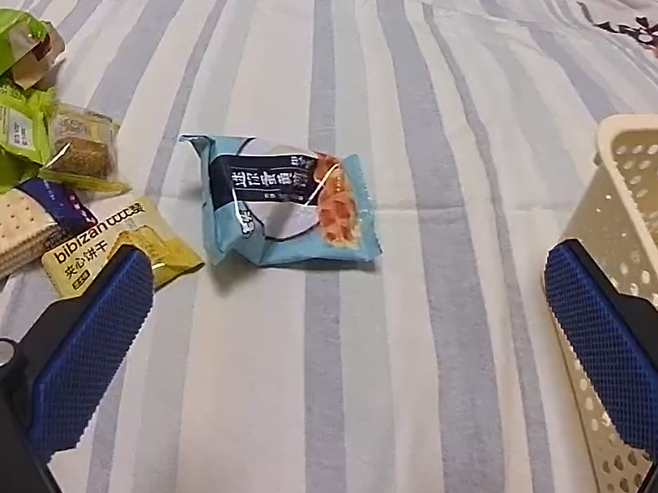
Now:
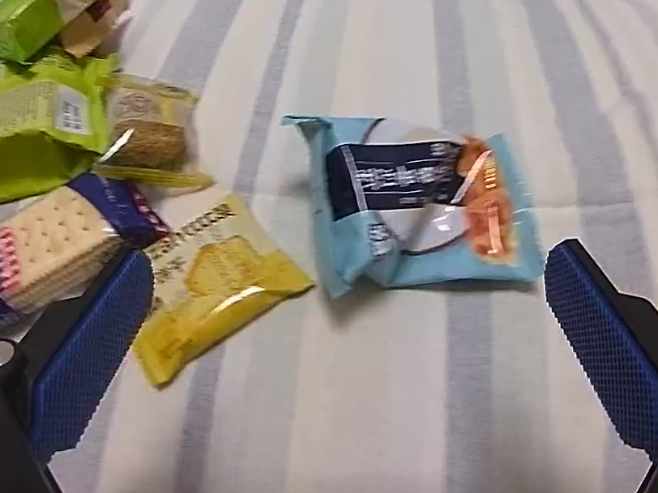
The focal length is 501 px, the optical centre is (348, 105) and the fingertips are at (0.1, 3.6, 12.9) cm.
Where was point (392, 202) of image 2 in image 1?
[257, 196]
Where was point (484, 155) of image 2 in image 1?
[335, 167]
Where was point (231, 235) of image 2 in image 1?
[141, 225]
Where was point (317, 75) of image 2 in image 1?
[212, 108]
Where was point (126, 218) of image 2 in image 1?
[63, 212]
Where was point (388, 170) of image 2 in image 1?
[255, 174]
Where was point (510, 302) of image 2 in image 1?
[354, 277]
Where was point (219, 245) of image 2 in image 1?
[132, 232]
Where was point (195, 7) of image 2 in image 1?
[118, 51]
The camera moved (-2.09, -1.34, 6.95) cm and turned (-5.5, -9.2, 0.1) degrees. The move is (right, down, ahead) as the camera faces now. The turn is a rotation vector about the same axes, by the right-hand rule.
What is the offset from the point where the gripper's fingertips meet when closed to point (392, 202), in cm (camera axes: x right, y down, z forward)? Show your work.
In image 1: (257, 196)
Lens distortion: small
With the camera's turn undone = (257, 196) rotated by (5.5, 9.2, -0.1) degrees = (339, 146)
Disparity in y = 146 − 202 = -56 px
Pixels from centre = 146 − 105 = 41 px
Depth = (focal length × move down − pixels from centre × move ahead) / disparity = (501 × (-1.34) − 41 × 6.95) / (-56) = (-671.34 − 284.95) / (-56) = -956.29 / (-56) = 17.1 cm
Right of the camera = (x − centre x) × depth / focal length = (392 − 348) × 17.1 / 501 = 1.5 cm
Down from the camera = (y − centre y) × depth / focal length = (202 − 105) × 17.1 / 501 = 3.3 cm
Offset = (right, down, depth) − fingertips = (1.5, 3.3, 17.1) − (0.1, 3.6, 12.9) = (1.4, -0.3, 4.2) cm
Would closing now pinch that exact spot? no
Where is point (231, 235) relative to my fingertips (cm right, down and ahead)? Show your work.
In image 1: (141, 225)
Lens distortion: too large to triangulate
Depth ≈ 19.5 cm
Right of the camera ≈ -4.8 cm
Down from the camera ≈ 5.3 cm
Offset = (right, down, depth) − fingertips = (-4.8, 5.3, 19.5) − (0.1, 3.6, 12.9) = (-4.9, 1.7, 6.6) cm
Would closing now pinch that exact spot? no
